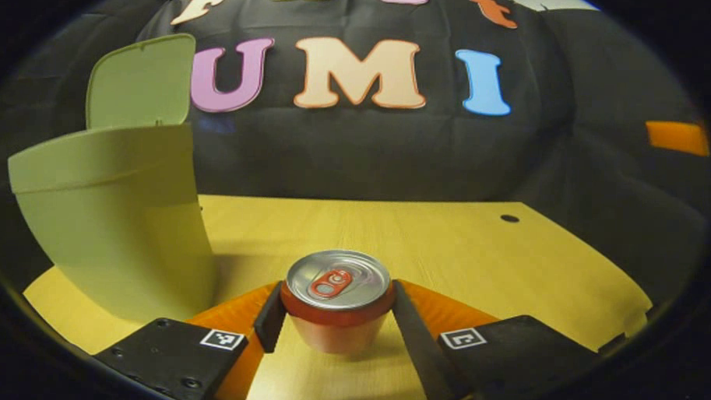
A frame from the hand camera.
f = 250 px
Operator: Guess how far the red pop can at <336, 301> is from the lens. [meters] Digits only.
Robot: 0.119
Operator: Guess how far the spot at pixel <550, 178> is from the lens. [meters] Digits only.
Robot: 0.722
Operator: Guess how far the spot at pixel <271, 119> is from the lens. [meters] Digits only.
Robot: 0.645
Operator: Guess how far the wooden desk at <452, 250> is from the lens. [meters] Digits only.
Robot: 0.470
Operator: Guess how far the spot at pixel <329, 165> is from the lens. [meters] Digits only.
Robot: 0.718
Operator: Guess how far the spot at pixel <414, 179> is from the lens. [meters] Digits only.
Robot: 0.738
